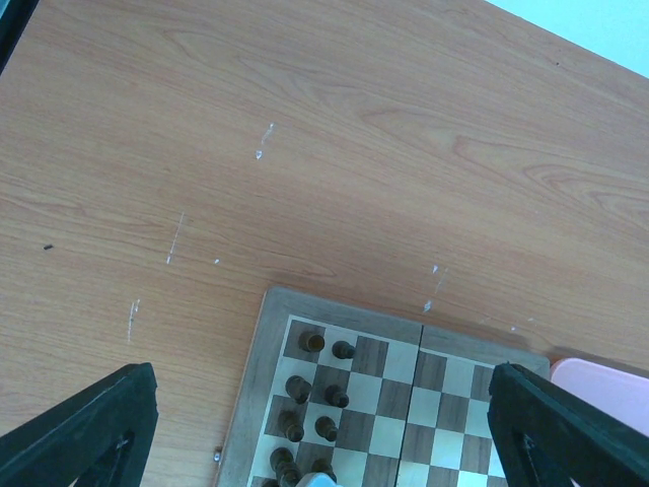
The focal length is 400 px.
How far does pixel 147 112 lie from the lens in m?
0.35

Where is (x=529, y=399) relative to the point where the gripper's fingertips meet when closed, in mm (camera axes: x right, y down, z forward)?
(40, -4, -18)

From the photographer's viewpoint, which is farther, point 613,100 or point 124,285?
point 613,100

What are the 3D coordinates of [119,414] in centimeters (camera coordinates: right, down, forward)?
(-4.1, 3.4, 7.9)

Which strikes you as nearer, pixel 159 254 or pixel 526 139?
pixel 159 254

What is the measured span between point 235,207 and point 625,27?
1.673 feet

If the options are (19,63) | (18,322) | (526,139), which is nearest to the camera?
(18,322)

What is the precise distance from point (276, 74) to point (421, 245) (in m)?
0.22

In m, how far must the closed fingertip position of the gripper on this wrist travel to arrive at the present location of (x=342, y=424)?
0.26

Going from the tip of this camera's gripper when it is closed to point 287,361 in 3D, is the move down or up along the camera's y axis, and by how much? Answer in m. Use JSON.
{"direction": "down", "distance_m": 0.060}

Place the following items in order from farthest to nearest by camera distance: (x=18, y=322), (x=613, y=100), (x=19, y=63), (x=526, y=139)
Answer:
(x=613, y=100), (x=526, y=139), (x=19, y=63), (x=18, y=322)

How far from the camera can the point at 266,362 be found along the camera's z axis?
1.049 ft

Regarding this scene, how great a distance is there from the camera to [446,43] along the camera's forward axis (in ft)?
1.48

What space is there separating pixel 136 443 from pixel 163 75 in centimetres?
35.7

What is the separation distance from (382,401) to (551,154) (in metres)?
0.35

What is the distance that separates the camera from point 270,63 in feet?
1.28

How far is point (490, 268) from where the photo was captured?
415 millimetres

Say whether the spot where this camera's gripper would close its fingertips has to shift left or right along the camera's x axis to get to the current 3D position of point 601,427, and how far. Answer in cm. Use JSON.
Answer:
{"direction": "right", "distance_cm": 4.4}

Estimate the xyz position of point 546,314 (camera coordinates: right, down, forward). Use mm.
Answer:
(242, 73, 423)

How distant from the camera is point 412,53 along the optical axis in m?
0.44

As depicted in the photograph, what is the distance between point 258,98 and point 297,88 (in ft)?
0.14

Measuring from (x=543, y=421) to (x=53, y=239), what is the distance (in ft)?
1.17

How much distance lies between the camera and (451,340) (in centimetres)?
36.3

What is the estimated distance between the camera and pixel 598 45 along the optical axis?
0.50 metres

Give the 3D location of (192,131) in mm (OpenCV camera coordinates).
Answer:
(-117, -104, 361)

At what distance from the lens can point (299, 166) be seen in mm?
381

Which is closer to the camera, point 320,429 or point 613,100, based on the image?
point 320,429
